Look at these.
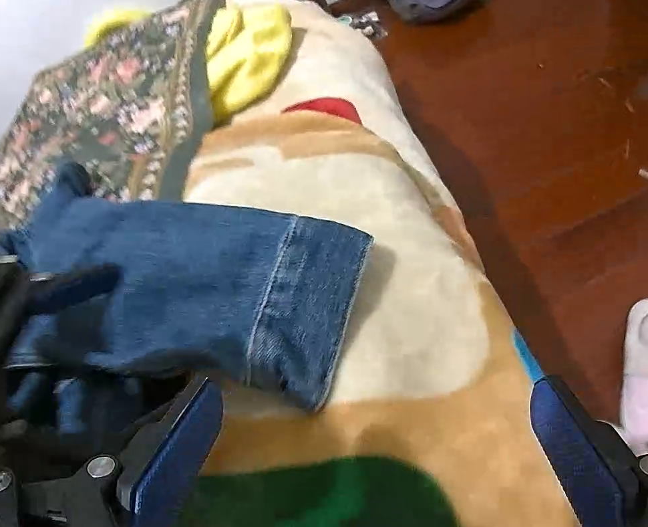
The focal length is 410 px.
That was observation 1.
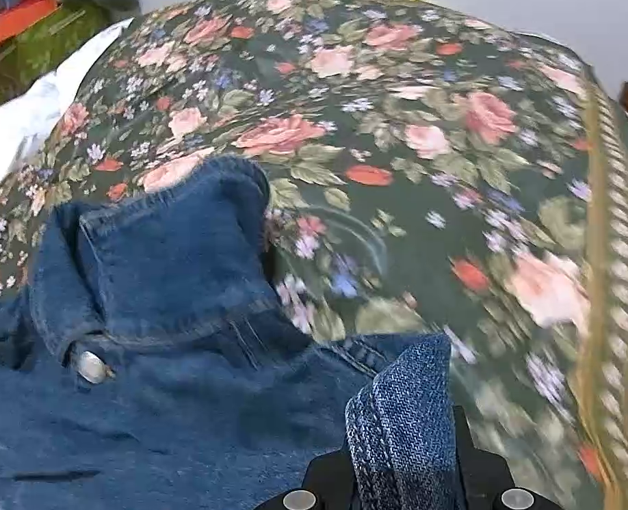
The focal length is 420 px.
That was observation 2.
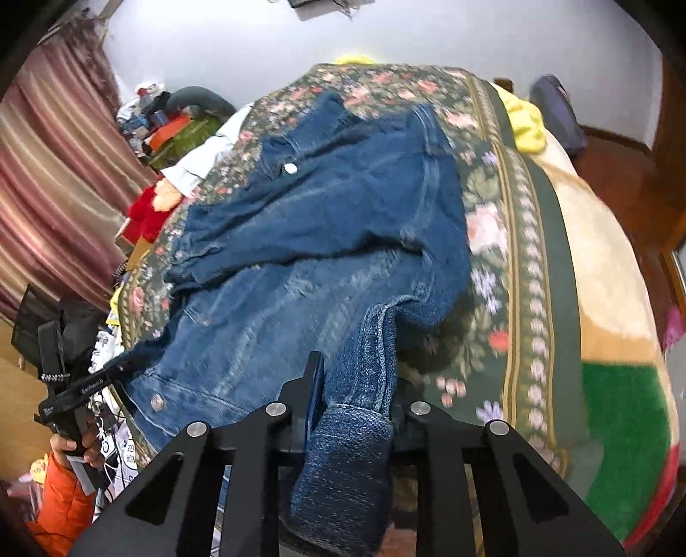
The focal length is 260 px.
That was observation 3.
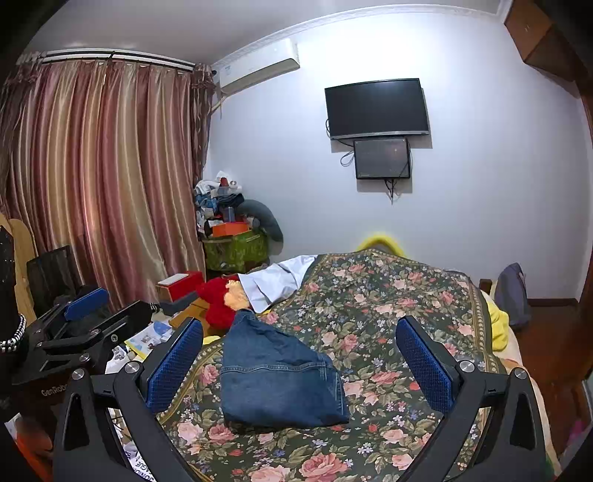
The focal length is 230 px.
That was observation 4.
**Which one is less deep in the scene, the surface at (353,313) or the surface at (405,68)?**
The surface at (353,313)

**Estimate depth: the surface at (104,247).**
121.8 cm

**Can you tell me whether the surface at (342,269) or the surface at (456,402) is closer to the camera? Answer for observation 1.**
The surface at (456,402)

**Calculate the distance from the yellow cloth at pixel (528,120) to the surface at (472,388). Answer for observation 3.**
48.1 cm

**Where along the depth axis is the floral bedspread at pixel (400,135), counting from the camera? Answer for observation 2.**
30.0 cm

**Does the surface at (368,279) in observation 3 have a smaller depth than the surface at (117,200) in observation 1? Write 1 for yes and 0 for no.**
1

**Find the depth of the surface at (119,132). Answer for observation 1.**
44.0 cm

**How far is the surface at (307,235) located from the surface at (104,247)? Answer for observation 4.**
168.4 cm

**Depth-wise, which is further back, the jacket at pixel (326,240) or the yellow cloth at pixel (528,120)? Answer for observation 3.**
The yellow cloth

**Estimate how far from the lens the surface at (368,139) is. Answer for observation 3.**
32.7 cm

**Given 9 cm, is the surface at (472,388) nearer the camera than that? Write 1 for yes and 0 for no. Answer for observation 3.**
0

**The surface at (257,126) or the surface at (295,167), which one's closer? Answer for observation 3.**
The surface at (295,167)

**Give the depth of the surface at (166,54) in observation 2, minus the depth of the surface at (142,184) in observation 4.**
-99.8 cm

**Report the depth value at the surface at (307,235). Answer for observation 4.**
197.3 cm

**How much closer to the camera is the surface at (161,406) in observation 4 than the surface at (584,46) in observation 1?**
83.8 cm

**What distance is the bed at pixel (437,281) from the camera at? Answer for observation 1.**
22.8 cm

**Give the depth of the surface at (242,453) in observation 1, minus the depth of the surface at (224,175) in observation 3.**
-34.9 cm

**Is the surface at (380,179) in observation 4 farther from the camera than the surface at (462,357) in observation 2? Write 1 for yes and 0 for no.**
1

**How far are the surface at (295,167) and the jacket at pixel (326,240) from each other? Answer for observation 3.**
21.1 cm

